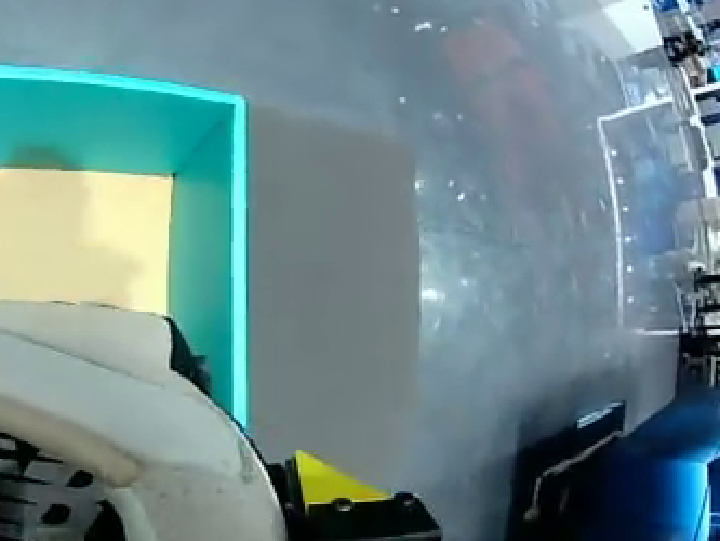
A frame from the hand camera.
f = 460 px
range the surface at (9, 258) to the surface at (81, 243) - 5.8 centimetres.
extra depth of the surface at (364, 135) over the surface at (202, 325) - 22.5 centimetres.
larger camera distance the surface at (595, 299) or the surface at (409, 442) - The surface at (595, 299).
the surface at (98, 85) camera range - 19.7 centimetres.
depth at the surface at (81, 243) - 29.8 centimetres.
